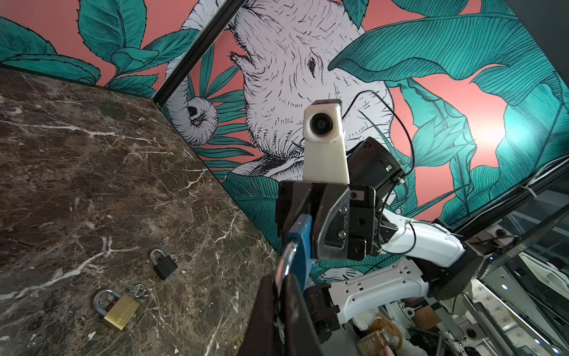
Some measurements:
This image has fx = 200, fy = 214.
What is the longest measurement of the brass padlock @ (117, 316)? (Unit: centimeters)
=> The longest visible dimension of the brass padlock @ (117, 316) is 5.3 cm.
